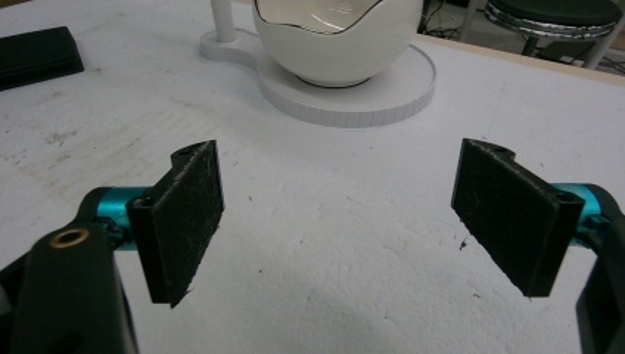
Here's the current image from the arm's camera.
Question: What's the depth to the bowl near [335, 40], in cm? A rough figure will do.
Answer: About 22 cm.

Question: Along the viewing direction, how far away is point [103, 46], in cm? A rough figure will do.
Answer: About 37 cm.

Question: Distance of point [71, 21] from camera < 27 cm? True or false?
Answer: False.

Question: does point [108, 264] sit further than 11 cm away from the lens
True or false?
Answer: False.

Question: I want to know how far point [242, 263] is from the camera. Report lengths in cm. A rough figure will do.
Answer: About 17 cm.

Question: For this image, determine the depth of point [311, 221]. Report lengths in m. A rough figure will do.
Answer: About 0.19 m.

